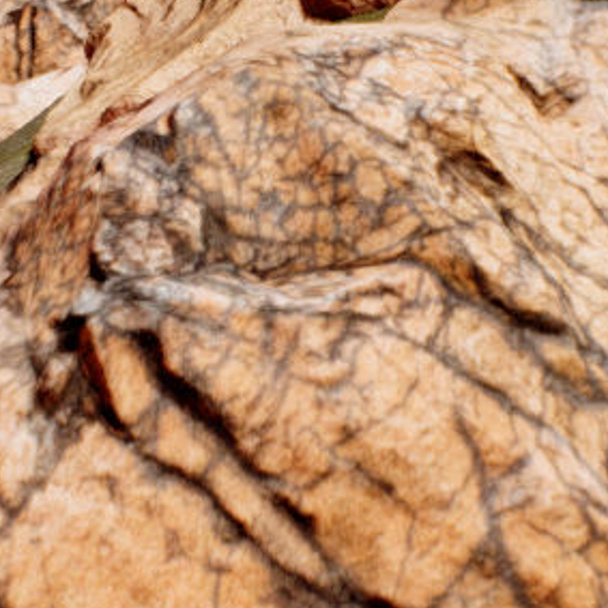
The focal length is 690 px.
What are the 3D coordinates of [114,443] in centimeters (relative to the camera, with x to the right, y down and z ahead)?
(-102, 70, 378)

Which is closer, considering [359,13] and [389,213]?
[389,213]

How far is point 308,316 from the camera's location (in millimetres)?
3778

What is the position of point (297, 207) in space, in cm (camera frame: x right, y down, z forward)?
(-5, -62, 420)

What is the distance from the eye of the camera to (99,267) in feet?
12.9

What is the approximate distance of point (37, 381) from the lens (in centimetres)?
384

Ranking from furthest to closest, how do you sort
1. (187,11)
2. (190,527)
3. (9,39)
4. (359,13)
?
(9,39)
(187,11)
(359,13)
(190,527)

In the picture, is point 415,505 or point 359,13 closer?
point 415,505

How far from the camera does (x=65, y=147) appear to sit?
831 centimetres

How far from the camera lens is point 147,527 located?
3.76 metres

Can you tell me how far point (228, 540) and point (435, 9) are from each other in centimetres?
618

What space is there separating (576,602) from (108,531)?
2.34m

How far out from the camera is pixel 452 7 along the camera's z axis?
7424 millimetres

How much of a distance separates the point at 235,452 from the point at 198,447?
0.63 feet

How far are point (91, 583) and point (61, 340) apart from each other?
3.98 feet

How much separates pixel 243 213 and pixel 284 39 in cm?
167

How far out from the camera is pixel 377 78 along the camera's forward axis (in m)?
4.48

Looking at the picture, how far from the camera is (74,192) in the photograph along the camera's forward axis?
4343 millimetres

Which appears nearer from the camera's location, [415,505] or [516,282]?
[415,505]

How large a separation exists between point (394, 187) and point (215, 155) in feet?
3.72

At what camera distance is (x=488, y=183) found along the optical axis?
456 centimetres

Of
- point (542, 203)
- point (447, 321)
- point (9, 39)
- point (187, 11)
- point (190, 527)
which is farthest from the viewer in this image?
point (9, 39)

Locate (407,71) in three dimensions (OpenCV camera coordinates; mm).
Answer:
(713, -1632, 4664)
